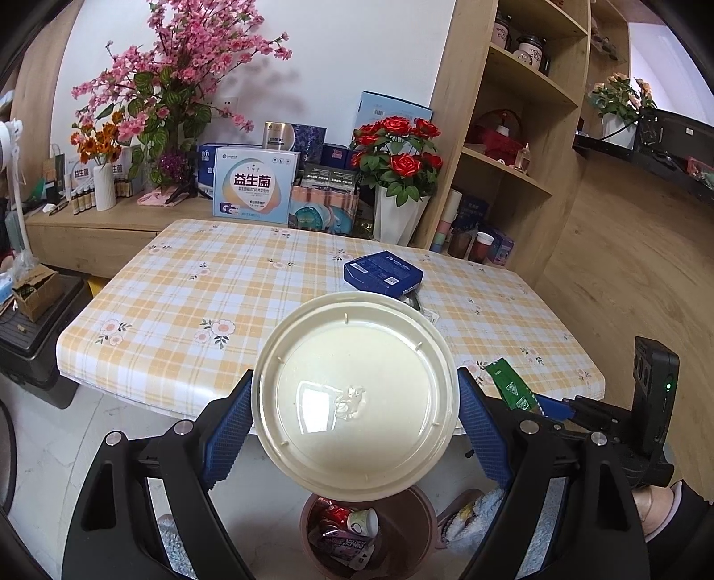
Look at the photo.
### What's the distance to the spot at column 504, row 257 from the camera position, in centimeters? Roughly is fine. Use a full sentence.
The range from the camera to the spot at column 504, row 257 is 100 centimeters.

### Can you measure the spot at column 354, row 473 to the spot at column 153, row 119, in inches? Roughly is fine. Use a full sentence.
The segment joining the spot at column 354, row 473 and the spot at column 153, row 119 has a length of 46 inches.

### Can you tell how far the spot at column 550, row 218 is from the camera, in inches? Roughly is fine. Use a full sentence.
Looking through the camera, the spot at column 550, row 218 is about 31 inches away.

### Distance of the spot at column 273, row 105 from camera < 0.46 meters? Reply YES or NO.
NO.

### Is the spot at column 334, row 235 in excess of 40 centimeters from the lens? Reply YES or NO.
YES.

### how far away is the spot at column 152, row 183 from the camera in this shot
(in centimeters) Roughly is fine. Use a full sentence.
The z-distance from the camera to the spot at column 152, row 183 is 86 centimeters.

